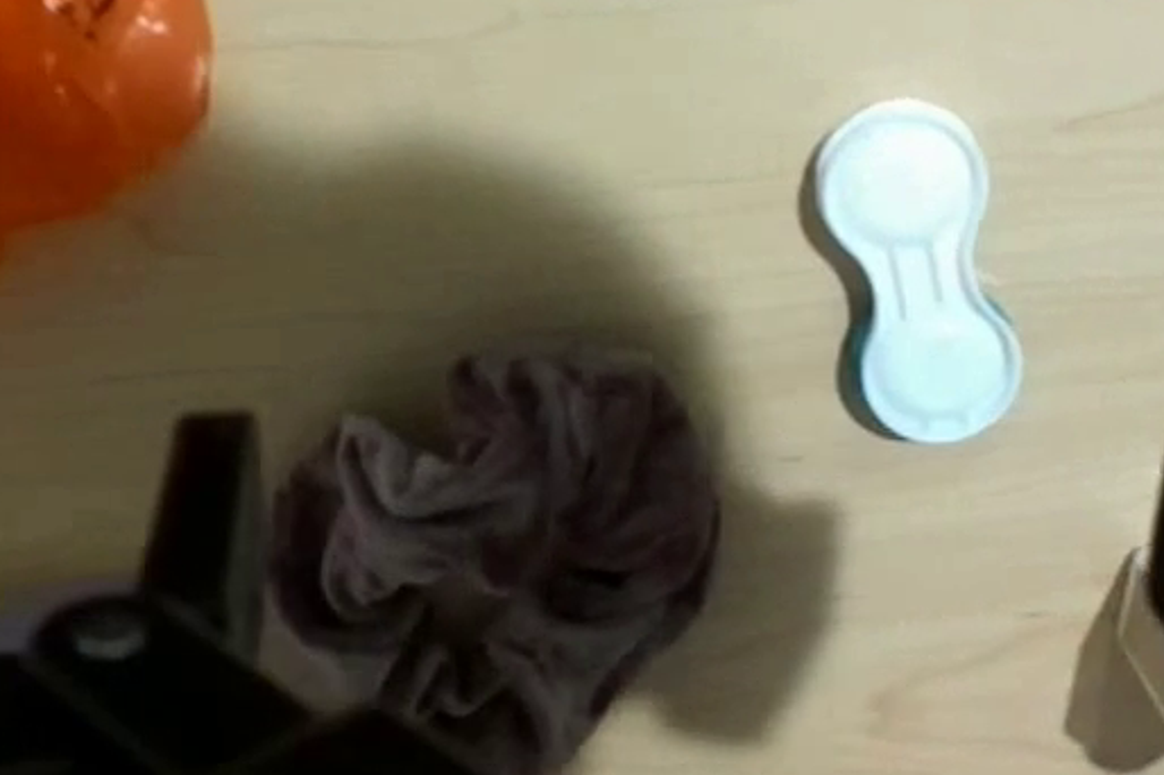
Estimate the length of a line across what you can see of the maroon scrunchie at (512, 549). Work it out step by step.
Actual span ≈ 7.2 cm
Opposite edges: (391, 426), (653, 660)
Span in pixels = sqrt((653 - 391)^2 + (660 - 426)^2) = 351 px
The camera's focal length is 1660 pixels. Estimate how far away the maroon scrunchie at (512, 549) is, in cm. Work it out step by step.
Distance = focal length * actual span / span in pixels = 1660 * 7.2 / 351 = 34.1 cm
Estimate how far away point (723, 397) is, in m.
0.336
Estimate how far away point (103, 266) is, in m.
0.337
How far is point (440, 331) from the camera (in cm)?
33.6
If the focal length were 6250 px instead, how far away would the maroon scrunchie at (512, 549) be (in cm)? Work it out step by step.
Distance = focal length * actual span / span in pixels = 6250 * 7.2 / 351 = 128.2 cm
